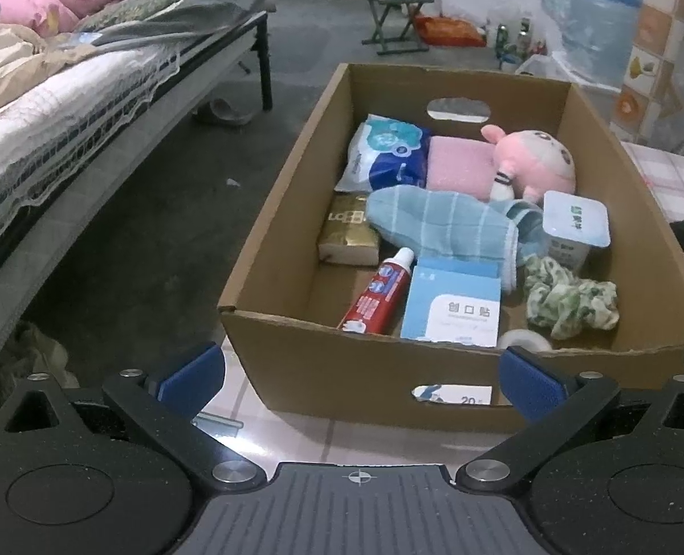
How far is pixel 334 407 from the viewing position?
10.81 inches

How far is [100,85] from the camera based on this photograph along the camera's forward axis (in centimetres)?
52.0

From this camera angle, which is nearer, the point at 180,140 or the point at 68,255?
the point at 68,255

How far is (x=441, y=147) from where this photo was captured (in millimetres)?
458

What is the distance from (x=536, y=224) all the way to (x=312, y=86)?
1.506 meters

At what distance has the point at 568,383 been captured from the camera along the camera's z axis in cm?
9.4

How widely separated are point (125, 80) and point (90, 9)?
45.6 cm

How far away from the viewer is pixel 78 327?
2.774ft

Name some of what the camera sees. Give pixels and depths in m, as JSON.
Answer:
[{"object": "cardboard box", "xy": [303, 362], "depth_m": 0.238}]

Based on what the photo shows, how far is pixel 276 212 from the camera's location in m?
0.274

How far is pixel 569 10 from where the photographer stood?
2.800ft

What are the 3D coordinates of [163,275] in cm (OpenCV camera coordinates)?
(-42.1, 0.1, 95.0)

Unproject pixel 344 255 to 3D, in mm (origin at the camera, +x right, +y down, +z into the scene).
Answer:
(2, -20, 380)

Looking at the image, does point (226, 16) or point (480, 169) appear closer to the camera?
point (480, 169)

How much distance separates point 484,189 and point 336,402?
26.7 cm

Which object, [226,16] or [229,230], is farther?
[229,230]

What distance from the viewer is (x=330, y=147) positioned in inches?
15.93

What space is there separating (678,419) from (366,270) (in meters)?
0.319
